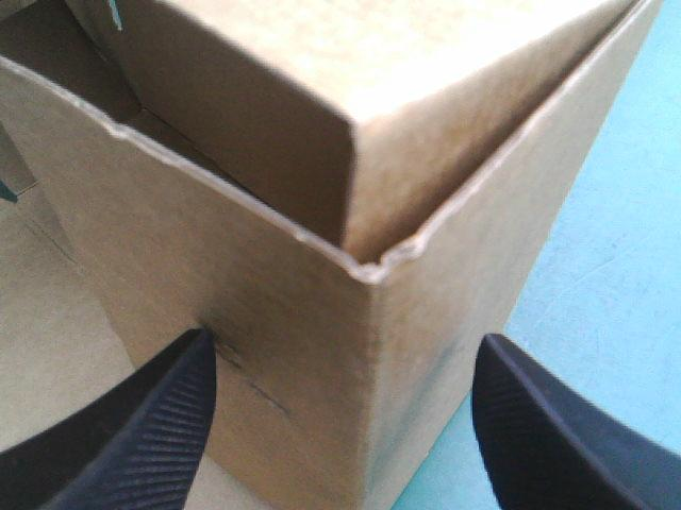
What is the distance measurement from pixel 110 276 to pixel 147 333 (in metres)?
0.024

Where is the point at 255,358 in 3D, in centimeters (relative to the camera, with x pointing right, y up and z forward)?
(-1.8, -2.8, 11.5)

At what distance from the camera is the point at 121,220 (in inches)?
4.49

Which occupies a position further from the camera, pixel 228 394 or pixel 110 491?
pixel 228 394

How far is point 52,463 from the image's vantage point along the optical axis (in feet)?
0.222

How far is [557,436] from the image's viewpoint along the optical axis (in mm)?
81

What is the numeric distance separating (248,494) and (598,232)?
22.0 centimetres

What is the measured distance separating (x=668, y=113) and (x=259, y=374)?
1.049 ft

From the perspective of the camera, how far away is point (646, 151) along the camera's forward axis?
0.313 m

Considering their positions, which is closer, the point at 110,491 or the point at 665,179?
the point at 110,491

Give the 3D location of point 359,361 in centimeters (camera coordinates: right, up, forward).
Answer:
(0.3, -2.2, 8.6)

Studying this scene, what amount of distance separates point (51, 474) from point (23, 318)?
10.29 inches

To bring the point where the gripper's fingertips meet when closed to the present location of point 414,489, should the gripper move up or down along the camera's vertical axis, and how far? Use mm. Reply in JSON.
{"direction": "down", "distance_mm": 78}

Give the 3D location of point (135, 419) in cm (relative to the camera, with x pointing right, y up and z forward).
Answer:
(-3.1, -2.9, 8.1)

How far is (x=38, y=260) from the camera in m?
0.307

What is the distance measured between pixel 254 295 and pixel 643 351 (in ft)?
0.744

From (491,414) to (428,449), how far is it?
0.128m

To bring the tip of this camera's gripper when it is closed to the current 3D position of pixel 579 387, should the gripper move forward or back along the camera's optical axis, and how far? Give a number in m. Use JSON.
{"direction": "forward", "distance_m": 0.122}

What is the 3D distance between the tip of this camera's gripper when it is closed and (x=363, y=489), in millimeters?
36

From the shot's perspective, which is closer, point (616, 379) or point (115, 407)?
point (115, 407)

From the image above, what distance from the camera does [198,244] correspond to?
0.096 meters

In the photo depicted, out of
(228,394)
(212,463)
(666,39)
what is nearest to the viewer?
(228,394)

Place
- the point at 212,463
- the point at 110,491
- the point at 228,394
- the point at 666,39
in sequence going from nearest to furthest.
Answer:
the point at 110,491 < the point at 228,394 < the point at 212,463 < the point at 666,39

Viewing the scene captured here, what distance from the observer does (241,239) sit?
0.275ft

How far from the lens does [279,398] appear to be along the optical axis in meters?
0.123

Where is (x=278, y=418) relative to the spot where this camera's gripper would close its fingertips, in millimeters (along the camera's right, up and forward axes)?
(-17, -16, 12)

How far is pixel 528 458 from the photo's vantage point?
3.61 inches
